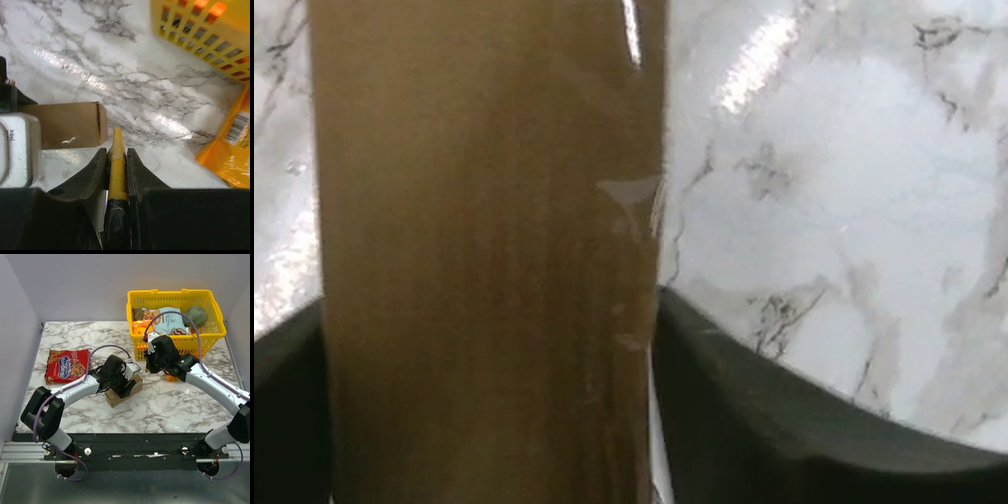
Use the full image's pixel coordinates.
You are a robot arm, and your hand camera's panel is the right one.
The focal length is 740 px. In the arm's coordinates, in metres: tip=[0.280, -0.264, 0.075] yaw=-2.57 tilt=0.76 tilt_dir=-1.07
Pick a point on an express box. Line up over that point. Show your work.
Express box: pixel (482, 223)
Where the gripper would land: (502, 303)
Offset right in the picture ~ -0.004 m
Offset up in the picture ~ 0.022 m
Picture right, in the arm's axes = (cos(yaw), sin(yaw)) = (cos(-2.57), sin(-2.57)) = (-0.841, -0.541)
Picture up, in the arm's axes = (-sin(yaw), cos(yaw)) = (0.541, -0.841)
Move = offset right * picture right + offset up * picture up = -0.004 * (-0.841, -0.541) + 0.022 * (0.541, -0.841) = (0.015, -0.016) m
Target = tip + move = (0.280, -0.264) + (0.015, -0.016) = (0.295, -0.280) m
Distance to move = sqrt(0.015**2 + (-0.016)**2) = 0.022 m
Already lined up (within 0.02 m)? 0.022 >= 0.02, so no
